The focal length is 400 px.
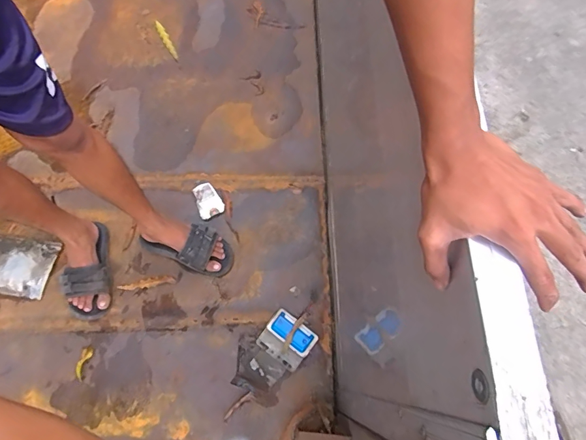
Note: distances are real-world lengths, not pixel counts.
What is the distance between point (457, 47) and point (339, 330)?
2.832ft

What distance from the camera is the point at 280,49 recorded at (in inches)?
52.08

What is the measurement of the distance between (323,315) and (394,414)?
21.11 inches

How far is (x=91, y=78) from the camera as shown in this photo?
1273 millimetres

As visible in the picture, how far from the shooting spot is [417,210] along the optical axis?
1059mm

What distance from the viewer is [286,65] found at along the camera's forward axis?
4.264 feet

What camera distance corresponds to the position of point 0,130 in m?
1.152

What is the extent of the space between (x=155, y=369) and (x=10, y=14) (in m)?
0.792

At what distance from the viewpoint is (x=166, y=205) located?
114.8cm

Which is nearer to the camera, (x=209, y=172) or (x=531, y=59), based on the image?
(x=209, y=172)

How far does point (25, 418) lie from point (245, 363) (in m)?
0.737

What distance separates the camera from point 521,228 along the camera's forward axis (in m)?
0.293

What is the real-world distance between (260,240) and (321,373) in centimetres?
37.6

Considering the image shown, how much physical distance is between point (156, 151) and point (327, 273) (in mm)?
616

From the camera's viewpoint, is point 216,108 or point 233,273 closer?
point 233,273

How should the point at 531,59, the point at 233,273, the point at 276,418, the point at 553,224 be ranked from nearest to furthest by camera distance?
the point at 553,224
the point at 276,418
the point at 233,273
the point at 531,59

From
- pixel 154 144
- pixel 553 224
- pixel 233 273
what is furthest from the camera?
pixel 154 144

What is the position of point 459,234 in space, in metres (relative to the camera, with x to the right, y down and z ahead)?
(0.131, 0.011, 0.315)

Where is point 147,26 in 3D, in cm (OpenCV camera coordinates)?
(-47.3, -63.0, 131.5)

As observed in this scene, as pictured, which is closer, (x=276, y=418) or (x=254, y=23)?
(x=276, y=418)

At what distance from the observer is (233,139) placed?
1218mm

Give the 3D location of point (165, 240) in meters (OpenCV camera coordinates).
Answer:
(-0.324, 0.052, 1.023)

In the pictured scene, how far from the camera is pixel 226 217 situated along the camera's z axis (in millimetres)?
1125
